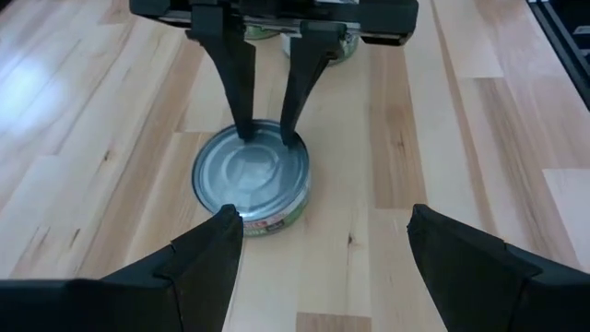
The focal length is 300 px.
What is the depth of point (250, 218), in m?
0.20
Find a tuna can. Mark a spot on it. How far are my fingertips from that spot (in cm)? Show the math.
Where the fingertips would meet: at (325, 220), depth ≈ 11.0 cm
Tuna can: at (251, 175), depth ≈ 22.0 cm
Ahead = object depth - fingertip depth = 22.0 - 11.0 = 11.0 cm
Right of the fingertips ≈ -4.4 cm
Down from the fingertips ≈ -1.4 cm
Distance = √(ahead² + right² + down²) = √(11.0² + (-4.4)² + (-1.4)²) = 11.9 cm
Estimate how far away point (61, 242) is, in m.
0.23
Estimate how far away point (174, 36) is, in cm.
37.5
